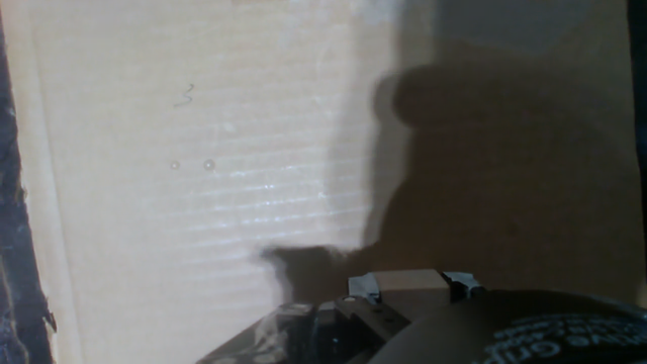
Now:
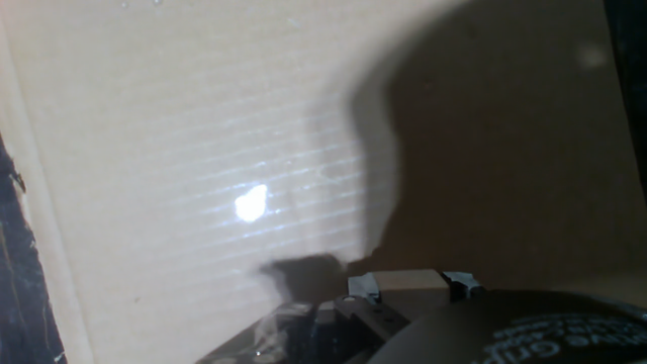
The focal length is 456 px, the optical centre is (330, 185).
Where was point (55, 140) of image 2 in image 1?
[90, 285]
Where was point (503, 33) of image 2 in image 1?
[543, 234]
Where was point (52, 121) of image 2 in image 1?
[90, 267]
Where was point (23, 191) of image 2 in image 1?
[54, 330]
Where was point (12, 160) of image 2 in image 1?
[46, 299]
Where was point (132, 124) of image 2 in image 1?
[169, 279]
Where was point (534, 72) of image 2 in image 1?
[567, 274]
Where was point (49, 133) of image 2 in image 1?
[85, 278]
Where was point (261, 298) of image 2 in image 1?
out of view
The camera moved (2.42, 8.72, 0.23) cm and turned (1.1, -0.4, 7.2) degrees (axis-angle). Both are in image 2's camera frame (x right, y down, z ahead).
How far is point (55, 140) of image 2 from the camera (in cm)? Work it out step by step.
Match in image 1: (90, 285)
Lens distortion: small
With the camera's turn undone = (90, 285) rotated by (-1.1, 0.4, -7.2) degrees = (108, 323)
Shift in y = 323 - 140 = 183 px
Pixels from centre = 323 - 185 = 138 px
Depth = (focal length * move down - pixels from centre * move ahead) / shift = (456 * 8.72 - 138 * 0.23) / 183 = (3976.32 - 31.74) / 183 = 3944.58 / 183 = 21.6 cm
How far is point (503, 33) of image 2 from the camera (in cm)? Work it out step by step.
Match in image 1: (543, 234)
Lens distortion: small
With the camera's turn undone = (543, 234) rotated by (-1.1, 0.4, -7.2) degrees = (552, 216)
Shift in y = 216 - 33 = 183 px
Pixels from centre = 216 - 185 = 31 px
Depth = (focal length * move down - pixels from centre * move ahead) / shift = (456 * 8.72 - 31 * 0.23) / 183 = (3976.32 - 7.13) / 183 = 3969.19 / 183 = 21.7 cm
